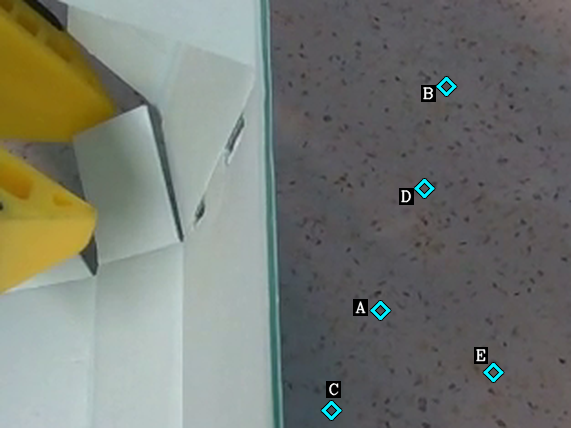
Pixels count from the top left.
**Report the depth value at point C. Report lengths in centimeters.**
roughly 25.7 centimetres

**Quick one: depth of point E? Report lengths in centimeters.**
roughly 25.7 centimetres

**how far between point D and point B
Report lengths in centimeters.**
roughly 4.6 centimetres

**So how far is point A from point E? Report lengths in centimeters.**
roughly 4.7 centimetres

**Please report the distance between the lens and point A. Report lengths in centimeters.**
roughly 26.9 centimetres

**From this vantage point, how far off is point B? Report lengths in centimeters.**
roughly 30.2 centimetres

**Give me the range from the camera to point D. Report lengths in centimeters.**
roughly 28.6 centimetres

